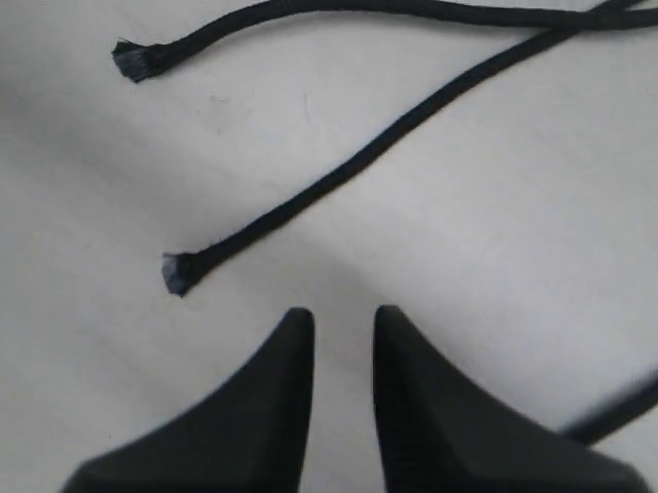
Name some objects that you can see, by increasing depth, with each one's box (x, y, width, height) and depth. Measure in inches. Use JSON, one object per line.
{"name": "black cord", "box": [560, 376, 98, 70], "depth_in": 7.6}
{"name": "black cord", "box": [162, 0, 477, 297], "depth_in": 8.0}
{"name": "black cord", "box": [113, 0, 545, 82], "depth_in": 8.1}

